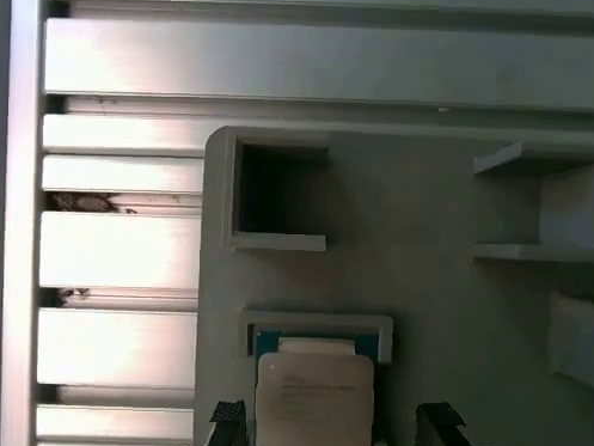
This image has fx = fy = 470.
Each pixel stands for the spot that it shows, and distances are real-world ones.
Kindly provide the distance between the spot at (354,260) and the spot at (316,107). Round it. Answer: About 6 centimeters
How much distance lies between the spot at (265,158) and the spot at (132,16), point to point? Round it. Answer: About 9 centimeters
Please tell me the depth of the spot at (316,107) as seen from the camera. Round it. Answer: About 20 centimeters
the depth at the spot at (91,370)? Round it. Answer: About 19 centimeters
